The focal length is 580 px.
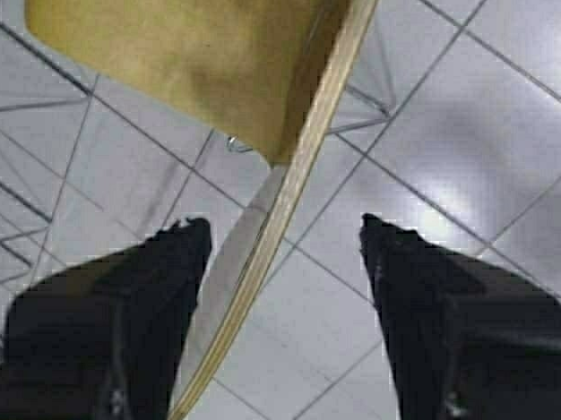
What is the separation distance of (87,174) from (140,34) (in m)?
0.777

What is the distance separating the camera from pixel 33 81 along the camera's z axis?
126.3cm

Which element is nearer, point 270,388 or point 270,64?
point 270,64

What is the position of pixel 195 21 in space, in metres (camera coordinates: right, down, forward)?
(-0.092, -0.205, 0.629)

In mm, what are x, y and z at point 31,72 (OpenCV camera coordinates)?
(-528, -292, 1253)

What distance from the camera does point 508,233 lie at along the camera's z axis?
101.6 cm

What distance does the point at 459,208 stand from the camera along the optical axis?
3.307ft

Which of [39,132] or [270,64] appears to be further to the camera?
[39,132]

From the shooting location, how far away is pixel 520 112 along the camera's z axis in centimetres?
91.5

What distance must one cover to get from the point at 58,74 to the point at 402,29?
72.3cm

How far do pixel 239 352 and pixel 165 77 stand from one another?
964mm

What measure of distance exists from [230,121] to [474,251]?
1.873 feet

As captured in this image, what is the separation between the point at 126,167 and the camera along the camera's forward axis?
4.230ft

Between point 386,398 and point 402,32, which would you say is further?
point 386,398

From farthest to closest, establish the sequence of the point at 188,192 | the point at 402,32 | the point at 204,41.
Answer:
the point at 188,192 > the point at 402,32 > the point at 204,41

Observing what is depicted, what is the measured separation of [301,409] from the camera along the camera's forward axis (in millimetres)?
1501

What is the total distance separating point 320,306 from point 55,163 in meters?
0.697

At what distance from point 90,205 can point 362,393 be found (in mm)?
783

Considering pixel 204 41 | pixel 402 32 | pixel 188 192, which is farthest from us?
pixel 188 192

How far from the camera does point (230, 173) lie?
46.20 inches

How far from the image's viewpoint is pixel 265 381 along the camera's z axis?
4.905 feet

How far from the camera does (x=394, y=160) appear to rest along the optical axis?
3.388 feet

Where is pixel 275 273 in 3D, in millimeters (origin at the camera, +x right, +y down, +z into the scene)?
(-10, 140, 1285)
